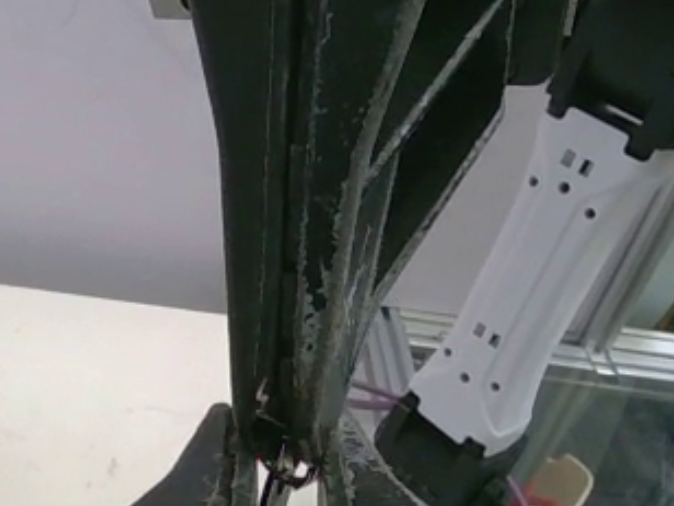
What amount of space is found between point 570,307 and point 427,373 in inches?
3.56

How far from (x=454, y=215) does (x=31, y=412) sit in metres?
0.42

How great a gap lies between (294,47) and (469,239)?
739mm

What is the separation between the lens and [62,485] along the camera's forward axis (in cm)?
57.6

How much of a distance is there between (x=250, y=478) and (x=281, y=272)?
0.03m

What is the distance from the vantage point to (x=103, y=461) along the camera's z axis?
23.80 inches

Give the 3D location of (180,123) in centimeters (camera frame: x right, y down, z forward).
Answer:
(-13.3, -10.9, 73.3)

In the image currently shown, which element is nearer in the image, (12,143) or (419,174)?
(419,174)

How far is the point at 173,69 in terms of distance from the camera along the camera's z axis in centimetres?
70.8

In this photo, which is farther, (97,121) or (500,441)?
(97,121)

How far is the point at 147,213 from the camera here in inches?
30.59

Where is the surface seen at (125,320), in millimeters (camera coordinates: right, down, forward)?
(-186, 60, 745)

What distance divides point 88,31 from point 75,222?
0.18 meters

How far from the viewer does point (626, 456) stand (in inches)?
30.27

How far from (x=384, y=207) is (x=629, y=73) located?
32.4 cm

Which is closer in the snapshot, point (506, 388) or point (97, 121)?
point (506, 388)

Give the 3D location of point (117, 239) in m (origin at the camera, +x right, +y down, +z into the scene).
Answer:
(-0.204, -0.012, 0.788)

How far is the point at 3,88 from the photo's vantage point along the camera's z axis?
0.70 m

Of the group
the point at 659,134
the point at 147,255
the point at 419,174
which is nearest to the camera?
the point at 419,174

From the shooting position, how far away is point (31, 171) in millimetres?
743

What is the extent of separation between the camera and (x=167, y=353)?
72.1 centimetres

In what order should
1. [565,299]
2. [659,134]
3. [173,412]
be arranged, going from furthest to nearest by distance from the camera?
[173,412], [565,299], [659,134]

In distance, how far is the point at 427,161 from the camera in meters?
0.15
